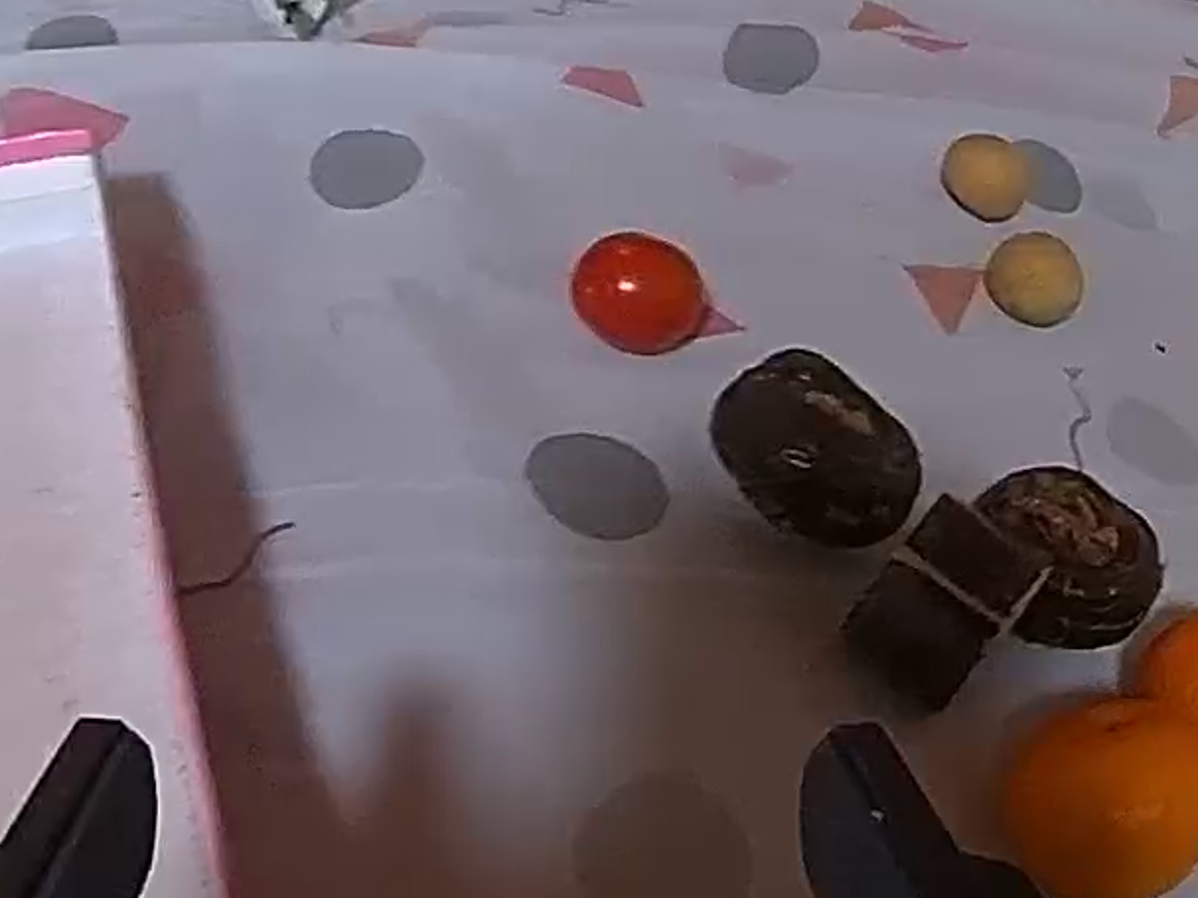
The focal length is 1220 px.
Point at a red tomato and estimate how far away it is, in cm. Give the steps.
Pixel: (632, 291)
Edges: (584, 251), (694, 334)
Span in pixels = √((694 − 584)² + (334 − 251)²) = 138 px
Real span ≈ 3.2 cm
Depth = focal length × real span ÷ span in pixels = 1220 × 3.2 ÷ 138 = 28.3 cm
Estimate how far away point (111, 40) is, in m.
0.367
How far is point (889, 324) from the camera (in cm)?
30.4
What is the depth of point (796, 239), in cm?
32.3
